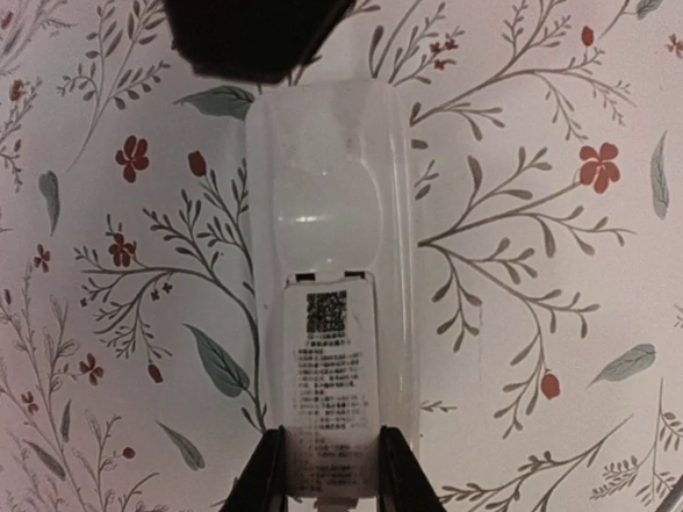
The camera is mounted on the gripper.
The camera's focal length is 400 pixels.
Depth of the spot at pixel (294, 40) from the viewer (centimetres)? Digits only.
12.2
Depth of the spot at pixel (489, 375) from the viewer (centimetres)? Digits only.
12.5
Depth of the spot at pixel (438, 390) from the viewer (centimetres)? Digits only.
12.8
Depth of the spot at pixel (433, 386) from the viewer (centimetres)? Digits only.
12.8
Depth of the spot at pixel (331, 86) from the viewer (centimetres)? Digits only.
10.5
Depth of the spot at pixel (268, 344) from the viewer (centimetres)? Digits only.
13.3
